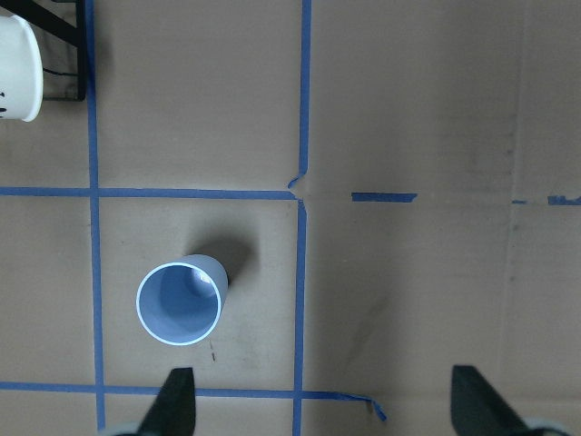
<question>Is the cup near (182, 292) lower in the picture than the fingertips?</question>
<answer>No.</answer>
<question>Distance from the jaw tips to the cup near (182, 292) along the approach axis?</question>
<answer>About 31.7 centimetres.</answer>
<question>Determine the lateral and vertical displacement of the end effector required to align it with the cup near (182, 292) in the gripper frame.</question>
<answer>It's 13.9 centimetres to the left and 6.0 centimetres down in the gripper's frame.</answer>
